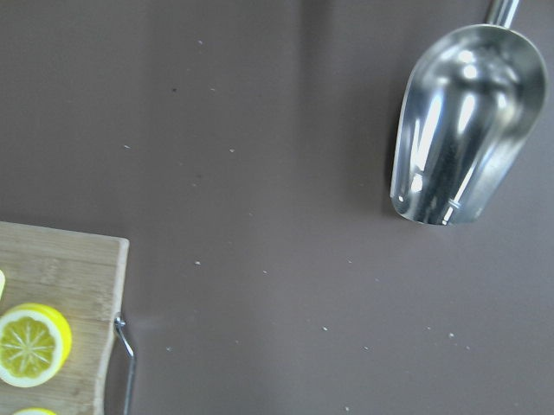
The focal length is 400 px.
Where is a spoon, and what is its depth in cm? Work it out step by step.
Position in the image: (476, 94)
Edges: (408, 82), (525, 140)
Apparent size = sqrt((525 - 408)^2 + (140 - 82)^2) = 131 px
True size ≈ 9.5 cm
Distance from the camera = focal length * true size / apparent size = 400 * 9.5 / 131 = 29.0 cm
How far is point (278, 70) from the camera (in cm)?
32.0
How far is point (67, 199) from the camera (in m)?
0.324
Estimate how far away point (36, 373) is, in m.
0.294
